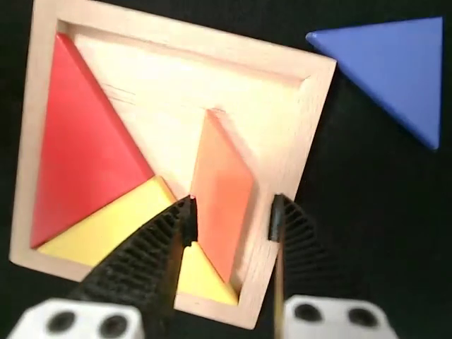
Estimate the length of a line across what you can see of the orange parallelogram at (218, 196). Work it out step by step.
Real span ≈ 2.6 cm
Opposite edges: (192, 192), (248, 202)
Span in pixels = √((248 - 192)² + (202 - 192)²) = 57 px
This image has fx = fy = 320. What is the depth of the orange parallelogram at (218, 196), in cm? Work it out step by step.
Distance = focal length · real span / span in pixels = 320 · 2.6 / 57 = 14.6 cm
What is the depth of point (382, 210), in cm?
14.2
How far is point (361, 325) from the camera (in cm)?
7.3
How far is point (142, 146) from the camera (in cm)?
14.5
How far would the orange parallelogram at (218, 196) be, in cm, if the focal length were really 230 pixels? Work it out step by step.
Distance = focal length · real span / span in pixels = 230 · 2.6 / 57 = 10.5 cm
